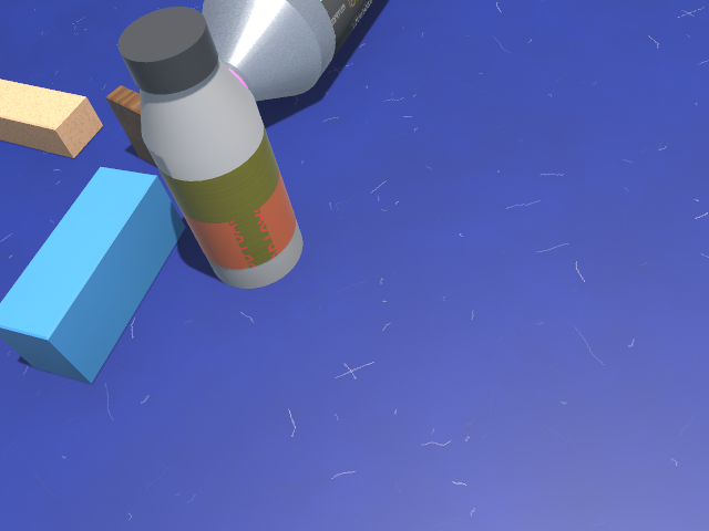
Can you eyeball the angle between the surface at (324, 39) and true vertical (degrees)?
3
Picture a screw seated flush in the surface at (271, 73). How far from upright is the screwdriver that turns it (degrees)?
88
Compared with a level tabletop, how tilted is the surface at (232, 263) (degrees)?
89
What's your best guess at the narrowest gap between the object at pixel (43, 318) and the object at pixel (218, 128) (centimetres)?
1.9
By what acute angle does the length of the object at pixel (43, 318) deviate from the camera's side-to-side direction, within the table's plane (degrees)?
71
